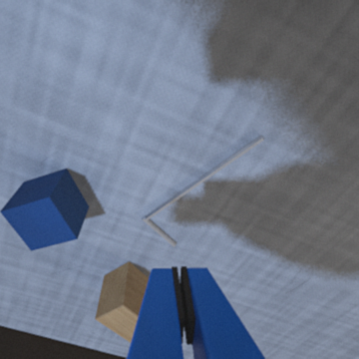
Prompt: Depth ordering question: the hex key near (194,185) in front of the surface at (73,291) relative to the camera? Answer yes or no.
Response: Yes.

Prompt: Is the surface at (348,250) nearer to the camera than the surface at (228,133), or the other way round?
Response: The surface at (228,133).

Prompt: What is the true 3D distance from the hex key near (194,185) to the block near (47,210)?
Response: About 0.082 metres.

Prompt: So how far away from us is the block near (47,210) in this picture?
Response: About 0.131 metres.

Prompt: Does the gap between the lens and the surface at (342,15) exceed 0.24 metres? Answer yes or no.
Response: No.

